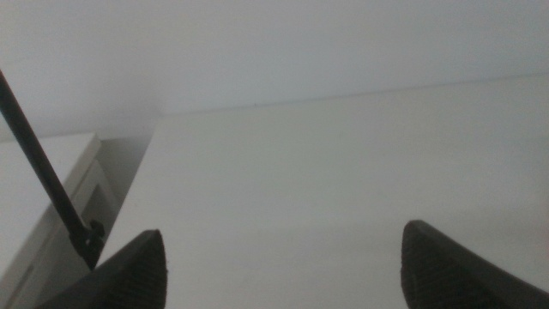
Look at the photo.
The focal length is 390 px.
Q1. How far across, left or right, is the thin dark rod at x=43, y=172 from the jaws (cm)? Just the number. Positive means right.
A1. -28.0

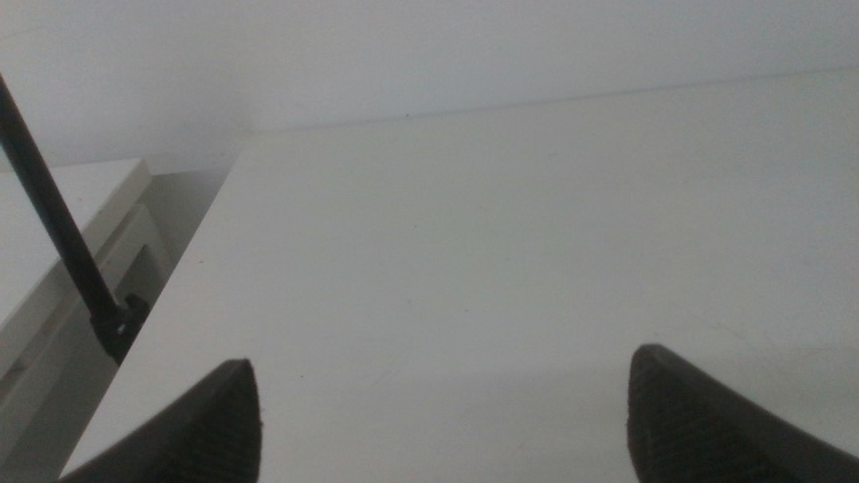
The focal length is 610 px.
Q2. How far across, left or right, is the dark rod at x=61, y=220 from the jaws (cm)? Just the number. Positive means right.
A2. -27.0

